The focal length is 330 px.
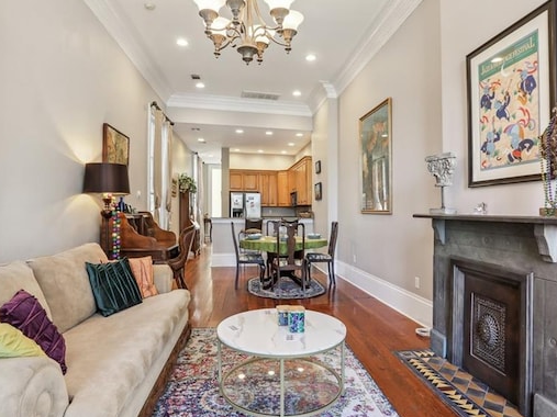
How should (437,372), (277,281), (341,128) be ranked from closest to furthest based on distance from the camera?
1. (437,372)
2. (277,281)
3. (341,128)

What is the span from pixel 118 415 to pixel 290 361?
1.47m

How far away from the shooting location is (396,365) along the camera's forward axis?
244cm

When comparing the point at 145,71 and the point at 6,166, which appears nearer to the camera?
the point at 6,166

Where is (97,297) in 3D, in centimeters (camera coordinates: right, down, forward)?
(-127, 63, 235)

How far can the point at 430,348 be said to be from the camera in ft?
8.89

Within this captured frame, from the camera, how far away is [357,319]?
3.46 meters

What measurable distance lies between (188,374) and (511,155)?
2.63 meters

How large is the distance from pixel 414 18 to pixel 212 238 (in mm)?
5323

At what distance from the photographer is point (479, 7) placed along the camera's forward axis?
7.67 ft

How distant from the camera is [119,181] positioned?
127 inches

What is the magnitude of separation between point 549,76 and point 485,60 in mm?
554

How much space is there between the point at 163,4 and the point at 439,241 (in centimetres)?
369

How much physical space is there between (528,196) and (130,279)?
2.78 m

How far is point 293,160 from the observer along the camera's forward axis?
1089 cm

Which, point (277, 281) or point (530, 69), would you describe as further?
point (277, 281)

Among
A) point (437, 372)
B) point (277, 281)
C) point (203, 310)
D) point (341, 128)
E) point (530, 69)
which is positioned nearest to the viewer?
point (530, 69)

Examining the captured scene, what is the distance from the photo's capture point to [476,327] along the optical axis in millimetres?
2295

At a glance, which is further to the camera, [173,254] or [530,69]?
[173,254]

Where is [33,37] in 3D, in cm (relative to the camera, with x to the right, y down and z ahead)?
(-183, -128, 250)

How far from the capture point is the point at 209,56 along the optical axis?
477cm

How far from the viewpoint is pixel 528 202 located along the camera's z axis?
78.2 inches

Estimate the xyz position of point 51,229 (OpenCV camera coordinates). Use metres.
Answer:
(-1.87, 0.18, 2.76)
